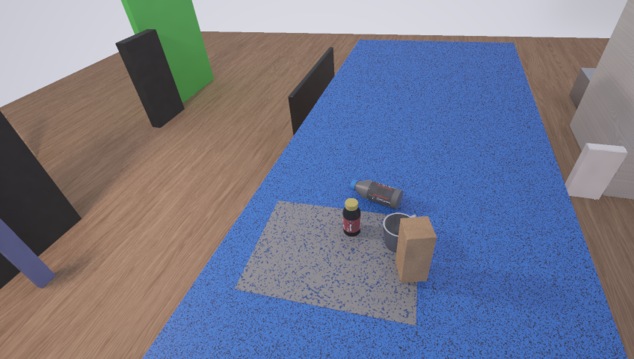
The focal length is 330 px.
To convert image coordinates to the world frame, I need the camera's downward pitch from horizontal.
39 deg.
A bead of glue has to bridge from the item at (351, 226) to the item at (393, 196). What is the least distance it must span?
8 centimetres.
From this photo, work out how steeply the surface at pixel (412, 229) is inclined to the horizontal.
0 deg.
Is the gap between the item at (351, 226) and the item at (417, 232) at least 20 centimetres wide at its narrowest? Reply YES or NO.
NO.
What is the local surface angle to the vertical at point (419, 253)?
0 deg.
